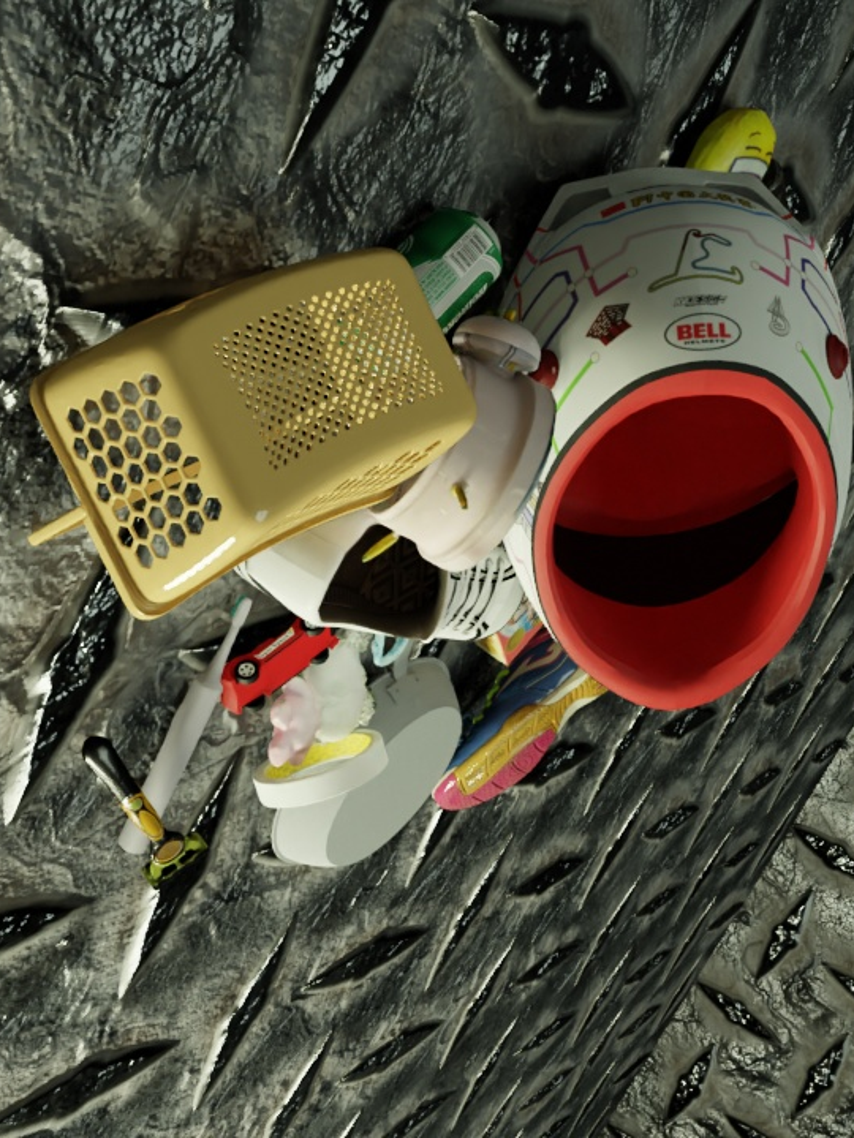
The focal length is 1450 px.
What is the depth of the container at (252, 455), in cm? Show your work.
Endpoints: (32, 542), (444, 333)
Physical size ~ 22.5 cm
Size in the image = sqrt((444 - 32)**2 + (542 - 333)**2) = 462 px
Distance from the camera = focal length * physical size / size in the image = 1450 * 22.5 / 462 = 70.6 cm
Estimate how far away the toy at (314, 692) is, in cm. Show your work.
Endpoints: (357, 633), (272, 767)
Physical size ~ 10.8 cm
Size in the image = sqrt((357 - 272)**2 + (767 - 633)**2) = 159 px
Distance from the camera = focal length * physical size / size in the image = 1450 * 10.8 / 159 = 98.5 cm
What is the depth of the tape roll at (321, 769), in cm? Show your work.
Endpoints: (256, 795), (386, 751)
Physical size ~ 9.5 cm
Size in the image = sqrt((386 - 256)**2 + (795 - 751)**2) = 137 px
Distance from the camera = focal length * physical size / size in the image = 1450 * 9.5 / 137 = 100.5 cm
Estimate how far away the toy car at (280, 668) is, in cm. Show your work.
Endpoints: (221, 704), (332, 630)
Physical size ~ 8.6 cm
Size in the image = sqrt((332 - 221)**2 + (704 - 630)**2) = 133 px
Distance from the camera = focal length * physical size / size in the image = 1450 * 8.6 / 133 = 93.8 cm
